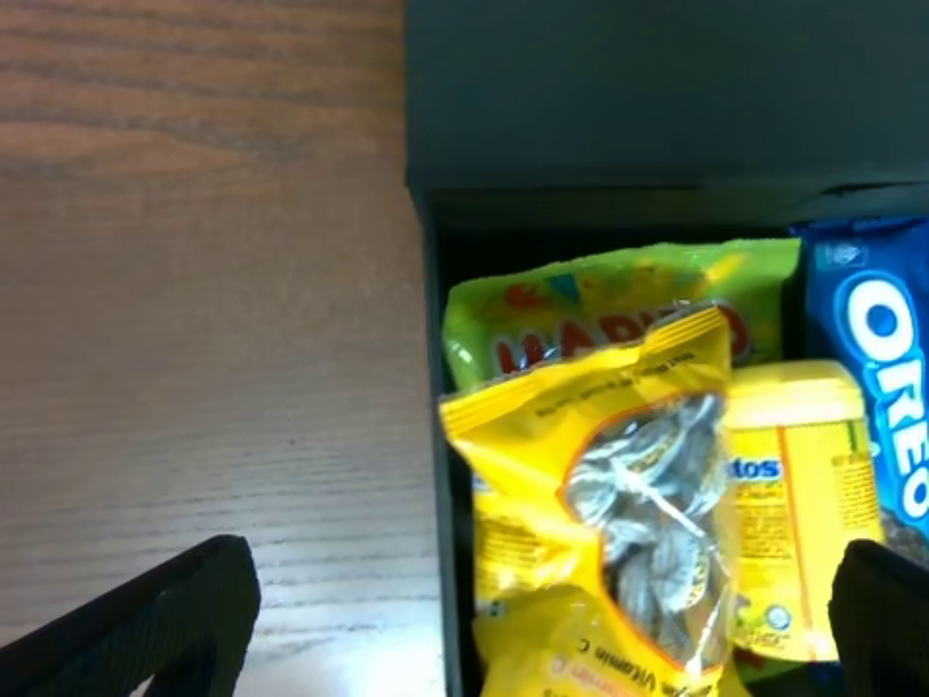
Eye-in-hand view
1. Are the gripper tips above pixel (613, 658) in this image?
yes
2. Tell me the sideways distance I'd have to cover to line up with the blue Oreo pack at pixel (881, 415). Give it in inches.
right 4.5 inches
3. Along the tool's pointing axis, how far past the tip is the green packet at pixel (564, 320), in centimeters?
about 10.3 centimeters
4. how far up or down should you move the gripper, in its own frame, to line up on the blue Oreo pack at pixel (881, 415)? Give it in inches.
down 1.5 inches
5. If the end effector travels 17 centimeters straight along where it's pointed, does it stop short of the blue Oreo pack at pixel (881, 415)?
no
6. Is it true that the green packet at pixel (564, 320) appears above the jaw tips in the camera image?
yes
